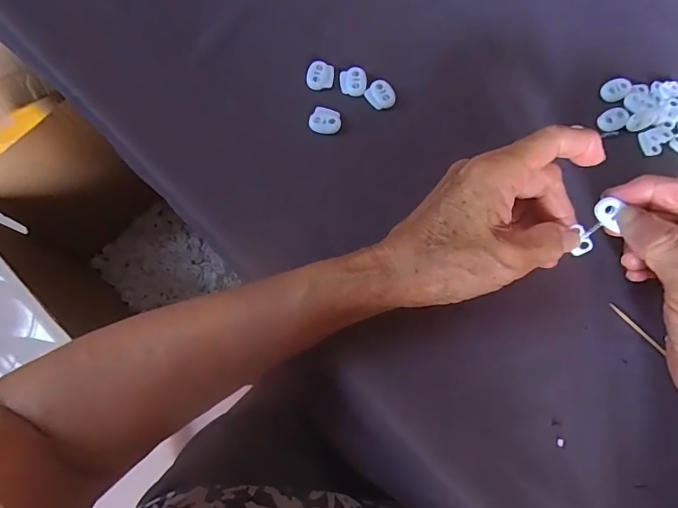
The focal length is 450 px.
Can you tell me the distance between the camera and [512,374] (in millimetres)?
274

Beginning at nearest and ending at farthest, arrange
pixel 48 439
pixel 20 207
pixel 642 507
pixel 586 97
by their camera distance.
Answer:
1. pixel 48 439
2. pixel 642 507
3. pixel 586 97
4. pixel 20 207

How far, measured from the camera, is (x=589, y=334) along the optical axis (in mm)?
283

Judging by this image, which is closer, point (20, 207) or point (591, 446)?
point (591, 446)

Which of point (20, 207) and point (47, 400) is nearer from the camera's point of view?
point (47, 400)

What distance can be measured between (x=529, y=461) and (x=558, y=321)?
3.40 inches

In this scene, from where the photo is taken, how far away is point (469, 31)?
13.41 inches

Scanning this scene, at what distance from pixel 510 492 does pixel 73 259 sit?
765 mm

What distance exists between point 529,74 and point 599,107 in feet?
0.179

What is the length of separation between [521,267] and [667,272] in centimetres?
7.0

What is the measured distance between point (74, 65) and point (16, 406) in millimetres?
245

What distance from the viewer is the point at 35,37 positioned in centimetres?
33.9

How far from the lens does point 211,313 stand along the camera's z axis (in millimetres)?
246

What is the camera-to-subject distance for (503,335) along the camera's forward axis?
0.916ft

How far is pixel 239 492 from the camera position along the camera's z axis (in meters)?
0.313

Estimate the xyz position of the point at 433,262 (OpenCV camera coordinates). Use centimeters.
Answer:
(4.8, 0.5, 22.6)

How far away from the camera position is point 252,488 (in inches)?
12.36

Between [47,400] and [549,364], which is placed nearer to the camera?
[47,400]

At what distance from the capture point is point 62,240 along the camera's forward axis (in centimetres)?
73.5

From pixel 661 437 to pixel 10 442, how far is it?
1.174 ft

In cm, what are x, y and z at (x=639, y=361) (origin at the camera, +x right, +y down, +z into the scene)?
(18.7, 6.7, 27.8)

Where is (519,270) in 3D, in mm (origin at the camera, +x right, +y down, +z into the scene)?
(92, 8, 227)

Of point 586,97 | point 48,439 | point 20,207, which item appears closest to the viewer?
point 48,439
